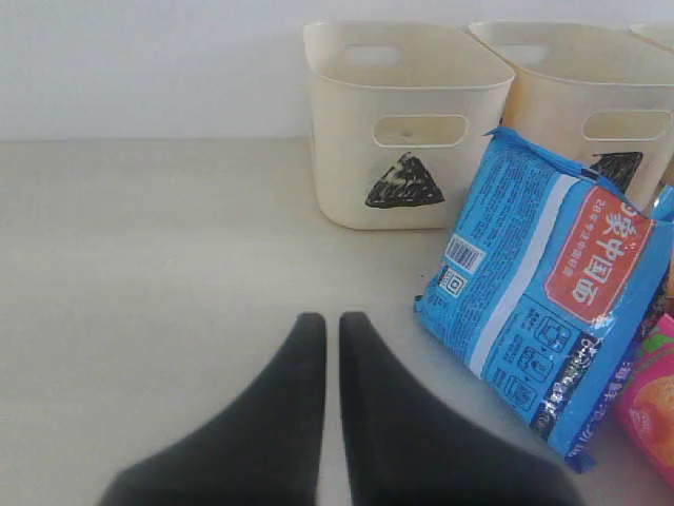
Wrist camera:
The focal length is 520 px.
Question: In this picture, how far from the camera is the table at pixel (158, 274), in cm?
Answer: 43.7 centimeters

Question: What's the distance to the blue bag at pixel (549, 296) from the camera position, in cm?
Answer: 28.6 centimeters

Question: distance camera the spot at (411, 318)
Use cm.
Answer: 40.0 centimeters

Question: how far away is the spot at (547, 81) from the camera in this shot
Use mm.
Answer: 454 millimeters

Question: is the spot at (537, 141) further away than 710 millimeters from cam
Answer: No

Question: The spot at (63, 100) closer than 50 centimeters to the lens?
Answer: No

